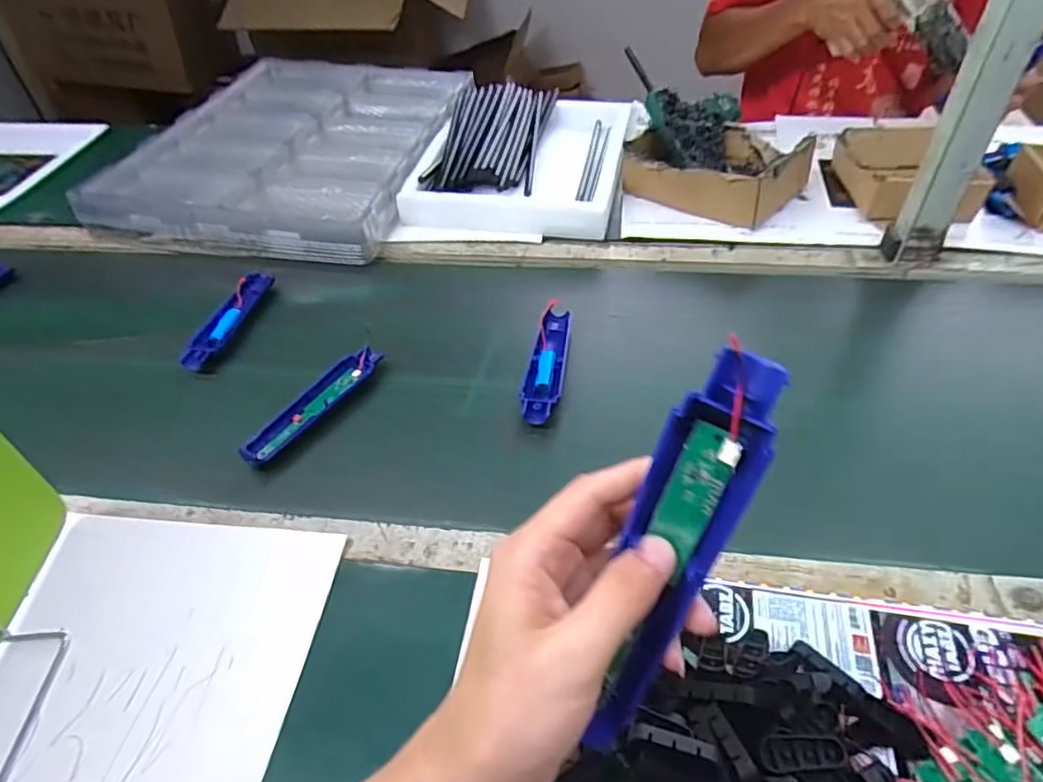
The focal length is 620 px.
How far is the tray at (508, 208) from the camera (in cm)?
95.7
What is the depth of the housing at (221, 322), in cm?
74.2
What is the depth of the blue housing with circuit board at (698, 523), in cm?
25.3
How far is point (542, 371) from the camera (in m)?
0.647
